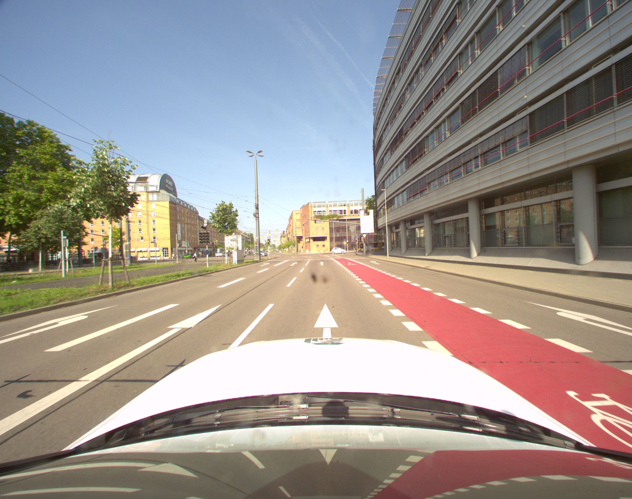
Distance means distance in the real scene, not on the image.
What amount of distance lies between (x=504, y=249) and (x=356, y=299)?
11873 mm

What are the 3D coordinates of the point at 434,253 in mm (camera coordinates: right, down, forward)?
(9947, 449, 20606)

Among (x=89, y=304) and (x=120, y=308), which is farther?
(x=89, y=304)

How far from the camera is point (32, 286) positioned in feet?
44.1

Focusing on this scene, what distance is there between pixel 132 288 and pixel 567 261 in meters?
17.9

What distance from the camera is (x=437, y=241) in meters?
21.2

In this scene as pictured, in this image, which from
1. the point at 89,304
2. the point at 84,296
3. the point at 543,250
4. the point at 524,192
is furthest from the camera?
the point at 524,192

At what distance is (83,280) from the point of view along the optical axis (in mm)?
15436

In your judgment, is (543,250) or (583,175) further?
(543,250)

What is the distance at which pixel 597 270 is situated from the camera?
891 centimetres

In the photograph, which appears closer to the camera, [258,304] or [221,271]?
[258,304]

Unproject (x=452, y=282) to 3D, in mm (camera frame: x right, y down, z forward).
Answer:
(5520, 1427, 9850)

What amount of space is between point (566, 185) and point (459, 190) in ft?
18.1

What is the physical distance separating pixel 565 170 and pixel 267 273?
50.8 feet

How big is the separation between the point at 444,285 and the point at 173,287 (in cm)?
1098

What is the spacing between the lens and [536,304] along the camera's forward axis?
6.00 meters

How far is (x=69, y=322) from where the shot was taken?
507 centimetres

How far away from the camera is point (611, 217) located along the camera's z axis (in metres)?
9.23

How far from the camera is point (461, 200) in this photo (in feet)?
53.4

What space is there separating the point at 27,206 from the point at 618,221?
170ft

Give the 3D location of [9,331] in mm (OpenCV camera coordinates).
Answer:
(-6079, 1597, 4618)

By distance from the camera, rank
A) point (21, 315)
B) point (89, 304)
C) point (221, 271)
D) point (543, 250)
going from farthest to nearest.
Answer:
point (221, 271)
point (543, 250)
point (89, 304)
point (21, 315)

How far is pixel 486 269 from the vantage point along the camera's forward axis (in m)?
12.6
